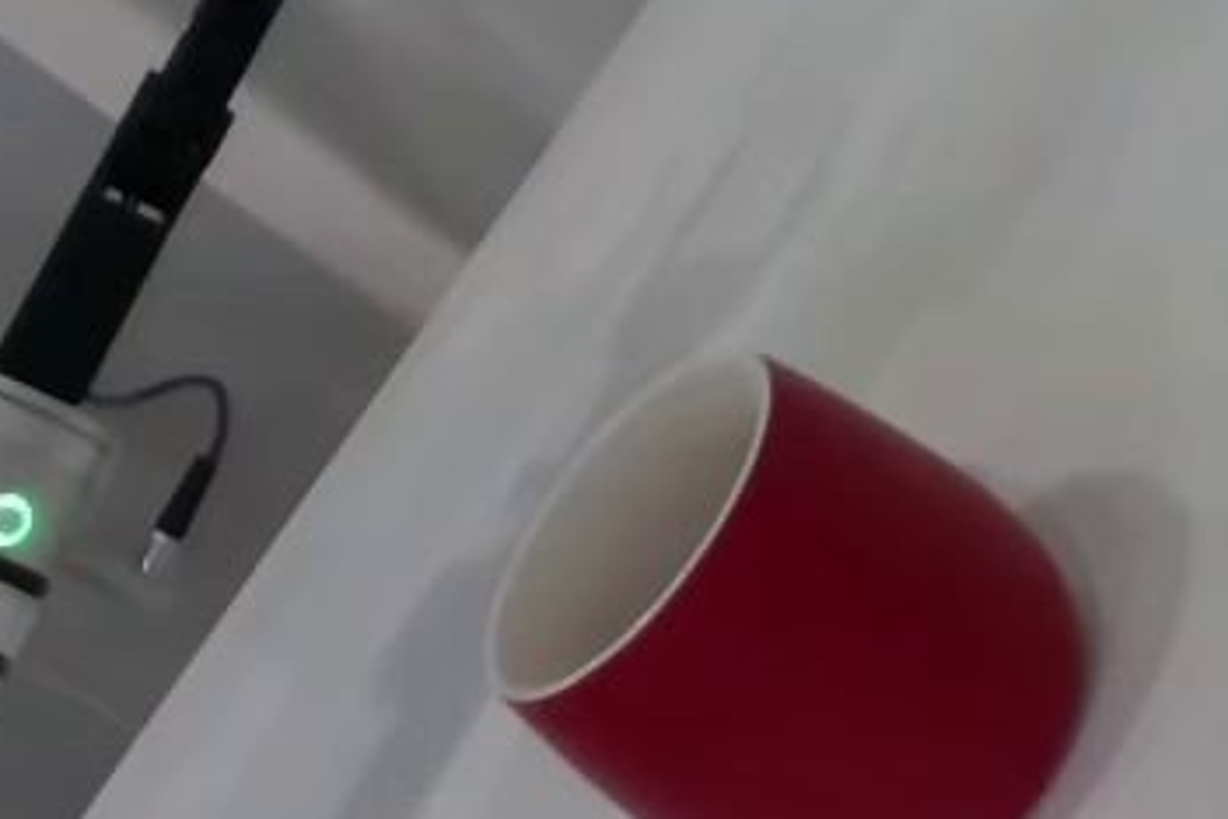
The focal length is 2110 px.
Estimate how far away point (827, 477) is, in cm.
35.3
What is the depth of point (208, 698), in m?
0.788
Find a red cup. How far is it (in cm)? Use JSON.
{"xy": [816, 670], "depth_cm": 34.3}
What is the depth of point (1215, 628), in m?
0.361
